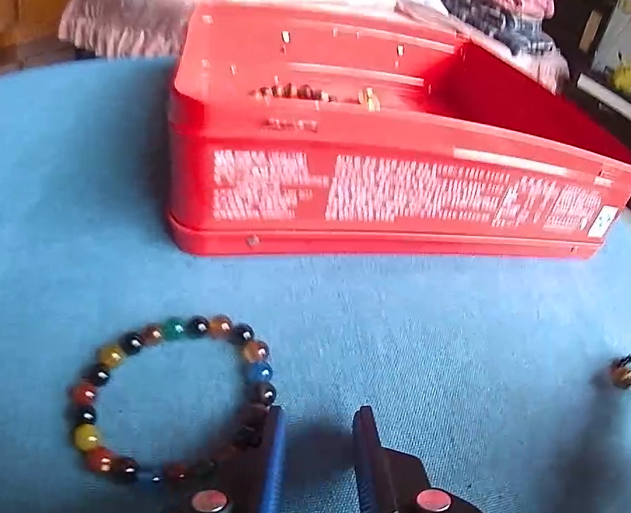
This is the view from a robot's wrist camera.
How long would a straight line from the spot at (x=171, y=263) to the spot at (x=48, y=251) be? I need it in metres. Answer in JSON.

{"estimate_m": 0.058}

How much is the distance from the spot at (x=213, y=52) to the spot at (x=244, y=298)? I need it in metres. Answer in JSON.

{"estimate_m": 0.244}

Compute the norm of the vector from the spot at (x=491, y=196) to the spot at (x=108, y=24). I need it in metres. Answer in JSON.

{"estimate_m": 1.671}

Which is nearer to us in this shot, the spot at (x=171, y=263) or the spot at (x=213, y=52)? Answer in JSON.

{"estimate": "spot at (x=171, y=263)"}

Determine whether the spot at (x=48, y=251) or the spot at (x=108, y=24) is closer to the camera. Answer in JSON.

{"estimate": "spot at (x=48, y=251)"}

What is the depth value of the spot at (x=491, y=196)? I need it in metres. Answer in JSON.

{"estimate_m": 0.177}

